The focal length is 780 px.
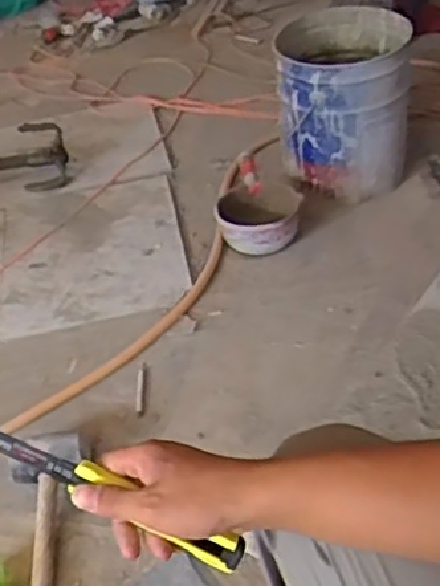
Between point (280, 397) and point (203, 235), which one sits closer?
point (280, 397)

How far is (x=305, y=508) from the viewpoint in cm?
51.9

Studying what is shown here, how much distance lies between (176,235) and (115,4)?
1.434 m

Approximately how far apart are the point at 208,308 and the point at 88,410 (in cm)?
30.8

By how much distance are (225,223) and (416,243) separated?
0.386 m

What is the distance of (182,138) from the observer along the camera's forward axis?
195.4 cm

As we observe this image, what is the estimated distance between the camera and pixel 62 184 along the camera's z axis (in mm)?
1858

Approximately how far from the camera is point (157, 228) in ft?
5.542

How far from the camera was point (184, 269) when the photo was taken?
5.162 ft

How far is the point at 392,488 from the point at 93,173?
1501mm

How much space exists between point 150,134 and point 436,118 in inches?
28.56

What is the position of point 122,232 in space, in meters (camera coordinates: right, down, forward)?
(-0.213, -0.132, 1.690)

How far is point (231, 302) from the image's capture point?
149.5 cm

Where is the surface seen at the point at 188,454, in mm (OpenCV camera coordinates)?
(-23, 117, 568)

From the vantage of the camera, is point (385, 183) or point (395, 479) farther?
point (385, 183)

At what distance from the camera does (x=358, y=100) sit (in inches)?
60.94

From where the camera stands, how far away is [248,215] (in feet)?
5.186

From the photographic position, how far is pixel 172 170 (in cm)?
186.4

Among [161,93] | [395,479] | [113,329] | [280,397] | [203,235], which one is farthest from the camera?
[161,93]

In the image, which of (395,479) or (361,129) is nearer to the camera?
(395,479)

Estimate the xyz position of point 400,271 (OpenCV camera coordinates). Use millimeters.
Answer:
(350, -43, 1515)

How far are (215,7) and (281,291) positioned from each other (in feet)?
4.608

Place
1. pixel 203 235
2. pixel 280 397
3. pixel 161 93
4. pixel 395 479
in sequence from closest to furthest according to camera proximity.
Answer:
pixel 395 479, pixel 280 397, pixel 203 235, pixel 161 93
